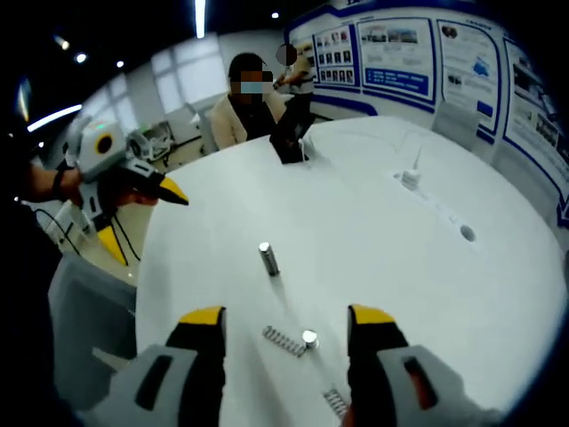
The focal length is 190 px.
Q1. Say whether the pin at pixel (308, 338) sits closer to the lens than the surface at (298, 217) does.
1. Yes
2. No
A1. 1

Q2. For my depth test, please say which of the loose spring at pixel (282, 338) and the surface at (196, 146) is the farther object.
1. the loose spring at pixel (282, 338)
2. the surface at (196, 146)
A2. 2

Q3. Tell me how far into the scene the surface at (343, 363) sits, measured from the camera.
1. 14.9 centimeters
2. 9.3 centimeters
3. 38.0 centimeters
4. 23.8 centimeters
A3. 1

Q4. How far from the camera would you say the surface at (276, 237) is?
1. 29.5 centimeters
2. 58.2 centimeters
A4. 1

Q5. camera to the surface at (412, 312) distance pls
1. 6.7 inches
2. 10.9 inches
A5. 1

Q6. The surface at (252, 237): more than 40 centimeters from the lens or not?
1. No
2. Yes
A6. 1

